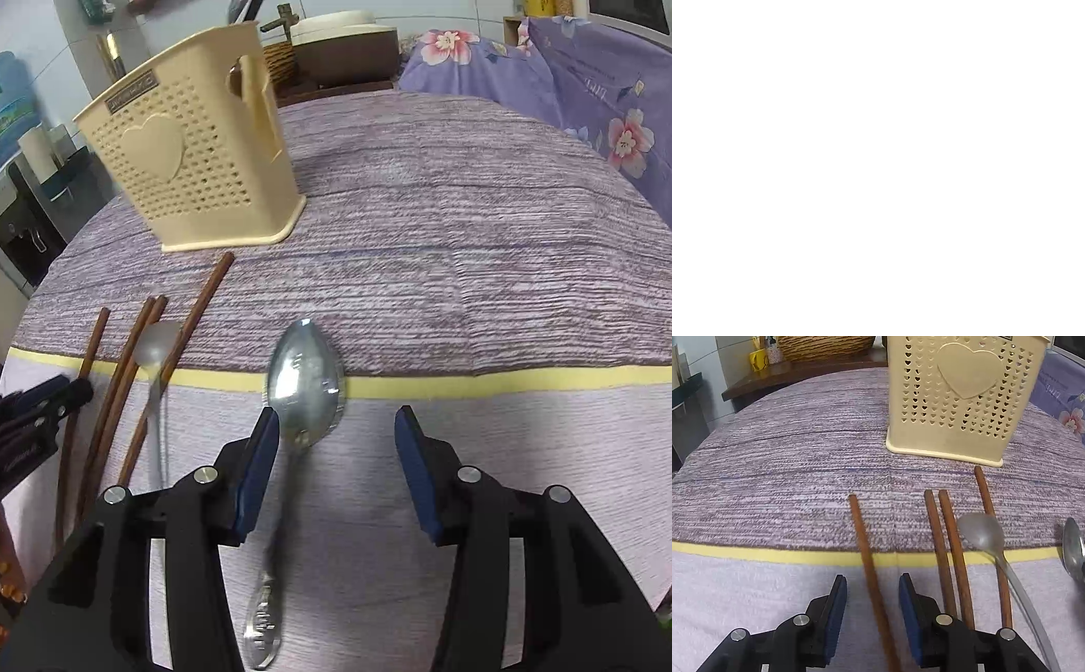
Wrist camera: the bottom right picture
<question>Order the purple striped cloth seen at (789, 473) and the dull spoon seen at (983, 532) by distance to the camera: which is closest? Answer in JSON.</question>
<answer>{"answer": "dull spoon"}</answer>
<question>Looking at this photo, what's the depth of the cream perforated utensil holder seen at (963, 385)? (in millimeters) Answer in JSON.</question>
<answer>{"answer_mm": 151}</answer>
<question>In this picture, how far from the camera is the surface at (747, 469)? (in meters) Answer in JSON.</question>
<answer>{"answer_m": 0.206}</answer>
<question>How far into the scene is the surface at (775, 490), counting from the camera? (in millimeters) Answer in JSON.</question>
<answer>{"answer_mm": 182}</answer>
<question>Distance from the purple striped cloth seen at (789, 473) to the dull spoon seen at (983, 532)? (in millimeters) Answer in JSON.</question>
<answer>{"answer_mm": 182}</answer>
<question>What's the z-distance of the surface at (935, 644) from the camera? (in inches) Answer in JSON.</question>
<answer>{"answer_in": 2.4}</answer>
